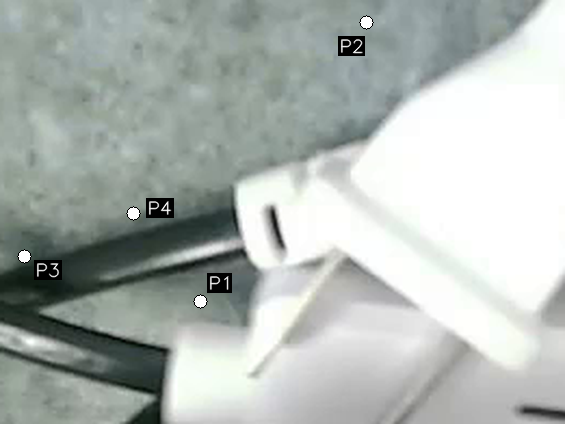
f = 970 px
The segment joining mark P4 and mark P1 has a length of 1.3 cm.
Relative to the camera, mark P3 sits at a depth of 11.6 cm.
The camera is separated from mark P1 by 11.5 cm.
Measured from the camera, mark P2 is 9.8 cm away.
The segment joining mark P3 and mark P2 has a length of 4.8 cm.
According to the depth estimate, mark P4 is 11.1 cm from the camera.
